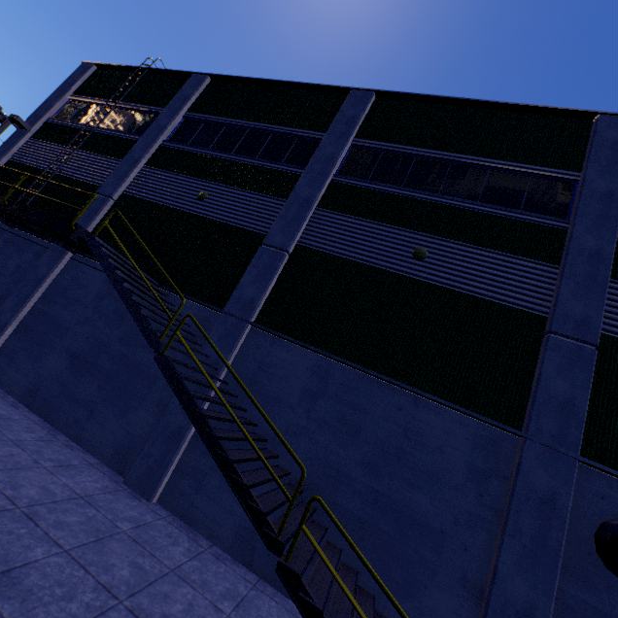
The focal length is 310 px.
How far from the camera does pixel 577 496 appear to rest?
20.2ft

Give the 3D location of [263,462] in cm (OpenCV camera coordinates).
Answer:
(-73, 247, 502)

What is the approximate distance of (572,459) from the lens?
6241mm

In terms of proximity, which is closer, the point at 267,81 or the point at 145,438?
the point at 145,438

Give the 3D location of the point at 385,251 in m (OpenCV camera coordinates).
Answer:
(2.24, -1.70, 9.16)

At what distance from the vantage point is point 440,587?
19.7 feet

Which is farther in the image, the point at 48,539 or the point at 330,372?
the point at 330,372

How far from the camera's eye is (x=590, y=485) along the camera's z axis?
6.19m

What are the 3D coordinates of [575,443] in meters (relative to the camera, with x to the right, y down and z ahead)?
(5.41, 2.73, 6.33)

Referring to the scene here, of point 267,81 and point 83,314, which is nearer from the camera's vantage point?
point 83,314

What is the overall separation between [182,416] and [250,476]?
3.57 meters

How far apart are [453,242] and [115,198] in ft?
41.2

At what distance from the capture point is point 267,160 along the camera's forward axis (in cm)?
1161

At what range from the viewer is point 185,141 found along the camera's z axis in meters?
13.2

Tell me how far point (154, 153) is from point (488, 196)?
12881 mm

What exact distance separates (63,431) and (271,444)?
6159 millimetres

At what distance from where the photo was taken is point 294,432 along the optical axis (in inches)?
300

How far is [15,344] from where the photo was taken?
10.4 m

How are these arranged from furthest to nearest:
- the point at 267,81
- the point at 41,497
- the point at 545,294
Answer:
the point at 267,81 → the point at 545,294 → the point at 41,497

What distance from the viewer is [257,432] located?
25.6ft

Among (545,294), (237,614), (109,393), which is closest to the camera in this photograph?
(237,614)

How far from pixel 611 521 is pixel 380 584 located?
5034 mm

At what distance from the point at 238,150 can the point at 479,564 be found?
14.3 m
